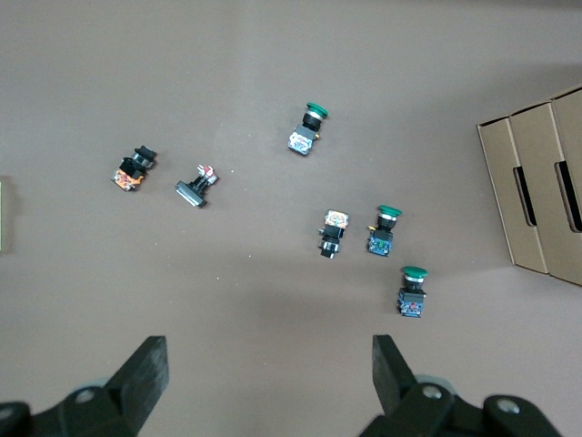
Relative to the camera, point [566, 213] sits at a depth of 43 cm.
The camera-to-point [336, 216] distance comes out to 57 cm.
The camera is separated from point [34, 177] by 60 cm.
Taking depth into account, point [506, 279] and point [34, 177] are 82 cm apart.
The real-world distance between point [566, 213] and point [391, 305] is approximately 28 cm.
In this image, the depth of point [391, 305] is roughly 59 cm.
